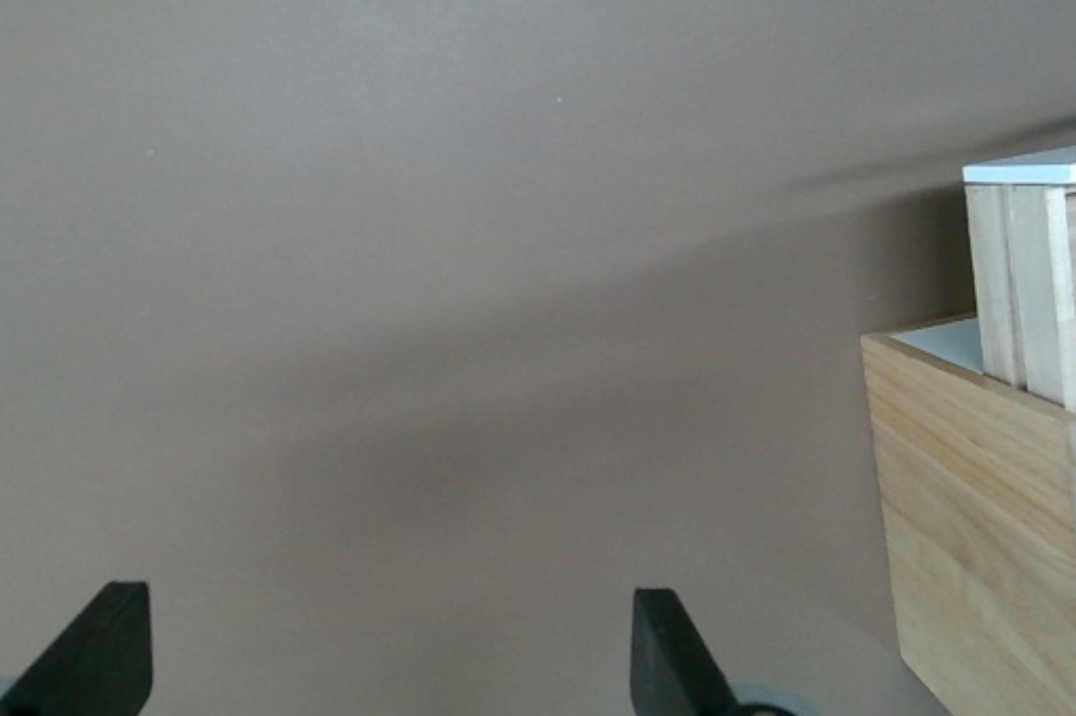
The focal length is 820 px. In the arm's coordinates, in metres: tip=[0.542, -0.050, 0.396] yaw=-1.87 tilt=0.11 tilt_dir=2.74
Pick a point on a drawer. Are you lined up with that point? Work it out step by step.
Drawer: pixel (1045, 273)
Spot straight below the gripper: (437, 272)
Gap right in the image ≈ 0.304 m
Gap up in the image ≈ 0.019 m
Image right, in the arm's axes = (cos(yaw), sin(yaw)) = (cos(-1.87), sin(-1.87)) = (-0.295, -0.956)
Image up, in the arm's axes = (-sin(yaw), cos(yaw)) = (0.956, -0.295)
Move = gap right × image right + gap up × image up = 0.304 × (-0.295, -0.956) + 0.019 × (0.956, -0.295) = (-0.072, -0.296) m
Target = tip + move = (0.542, -0.050) + (-0.072, -0.296) = (0.470, -0.346) m
Length of the move = √((-0.072)² + (-0.296)²) = 0.305 m
Lined up (within 0.02 m)? 0.305 ≥ 0.02, so no
